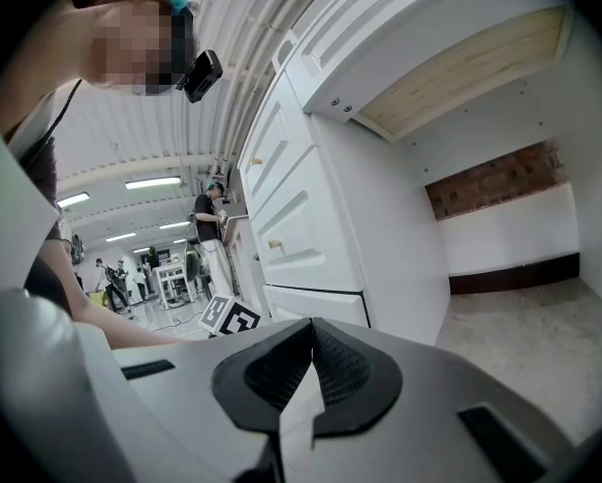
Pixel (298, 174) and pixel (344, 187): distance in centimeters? approx. 8.7 centimeters
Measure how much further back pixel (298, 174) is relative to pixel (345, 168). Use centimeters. approx. 3.5 centimeters
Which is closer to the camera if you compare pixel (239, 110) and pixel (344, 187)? pixel (344, 187)
